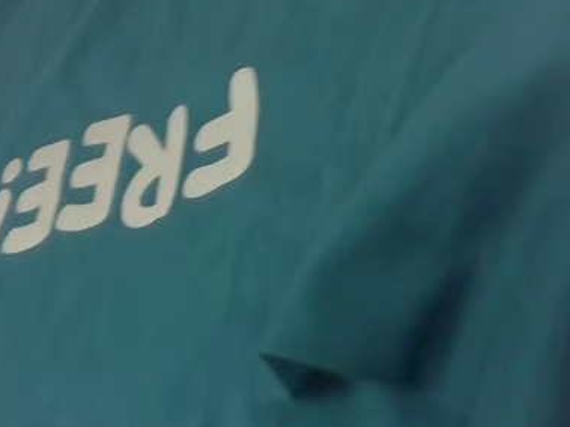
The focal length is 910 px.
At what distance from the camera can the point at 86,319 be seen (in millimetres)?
352

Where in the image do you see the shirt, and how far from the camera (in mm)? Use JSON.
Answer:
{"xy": [331, 193], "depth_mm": 292}

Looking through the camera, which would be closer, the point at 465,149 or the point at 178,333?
the point at 465,149

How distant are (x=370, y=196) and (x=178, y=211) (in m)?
0.117

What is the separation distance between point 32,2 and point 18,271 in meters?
0.174

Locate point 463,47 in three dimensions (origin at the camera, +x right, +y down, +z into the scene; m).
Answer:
(0.052, -0.049, 0.276)

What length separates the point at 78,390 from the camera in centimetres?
33.6

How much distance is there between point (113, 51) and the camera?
422 millimetres

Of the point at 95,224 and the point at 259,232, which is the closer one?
the point at 259,232

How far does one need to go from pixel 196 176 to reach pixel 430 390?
5.57 inches

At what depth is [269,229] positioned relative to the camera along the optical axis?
0.305 m

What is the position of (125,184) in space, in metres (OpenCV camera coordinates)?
(-0.066, -0.012, 0.372)

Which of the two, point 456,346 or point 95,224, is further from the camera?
point 95,224

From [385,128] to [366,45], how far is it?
0.037m

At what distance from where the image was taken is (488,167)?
0.764ft

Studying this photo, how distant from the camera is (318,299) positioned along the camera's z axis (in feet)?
0.777

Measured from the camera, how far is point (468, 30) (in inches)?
10.93

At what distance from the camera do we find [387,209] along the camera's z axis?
0.781 ft
